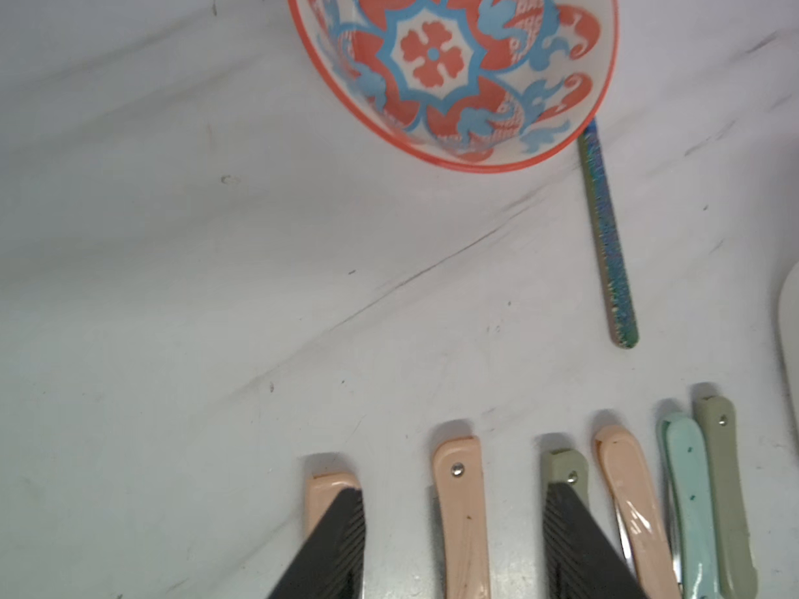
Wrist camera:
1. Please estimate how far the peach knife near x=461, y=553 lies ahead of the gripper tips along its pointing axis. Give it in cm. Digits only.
4.6
